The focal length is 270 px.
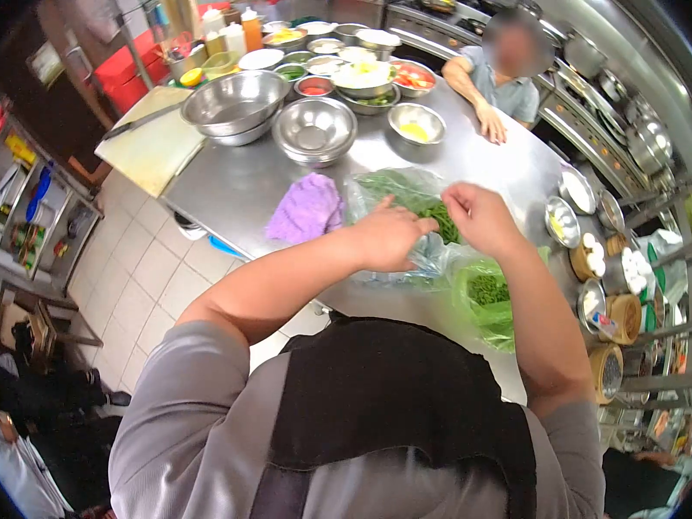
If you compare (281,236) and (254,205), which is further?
(254,205)

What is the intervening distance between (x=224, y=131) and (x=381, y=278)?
0.452 meters

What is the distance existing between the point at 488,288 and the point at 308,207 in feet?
1.338

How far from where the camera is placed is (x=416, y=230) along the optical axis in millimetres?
369

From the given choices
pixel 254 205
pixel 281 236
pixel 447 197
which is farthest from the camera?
pixel 254 205

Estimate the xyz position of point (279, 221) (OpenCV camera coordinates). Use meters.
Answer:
(-0.134, -0.076, 0.519)

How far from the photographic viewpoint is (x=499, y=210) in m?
0.299

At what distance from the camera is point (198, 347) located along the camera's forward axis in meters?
0.203

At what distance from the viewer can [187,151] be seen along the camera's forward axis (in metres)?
0.548

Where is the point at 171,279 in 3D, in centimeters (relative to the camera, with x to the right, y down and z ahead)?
(-98.6, 11.0, 126.4)

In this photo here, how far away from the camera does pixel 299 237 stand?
0.513m

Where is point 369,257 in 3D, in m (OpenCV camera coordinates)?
(0.030, -0.003, 0.338)

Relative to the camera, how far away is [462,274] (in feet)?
1.635

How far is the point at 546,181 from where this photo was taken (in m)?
0.667

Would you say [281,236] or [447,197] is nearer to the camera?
[447,197]

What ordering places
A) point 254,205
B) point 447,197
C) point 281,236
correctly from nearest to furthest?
point 447,197
point 281,236
point 254,205

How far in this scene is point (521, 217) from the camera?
0.614m

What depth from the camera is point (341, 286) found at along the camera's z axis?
1.872ft

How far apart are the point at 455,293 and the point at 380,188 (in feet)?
0.831

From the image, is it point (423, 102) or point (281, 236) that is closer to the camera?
point (281, 236)

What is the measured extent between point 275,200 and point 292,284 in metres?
0.416

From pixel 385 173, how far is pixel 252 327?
14.94 inches

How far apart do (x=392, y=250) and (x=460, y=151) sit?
49.8 cm
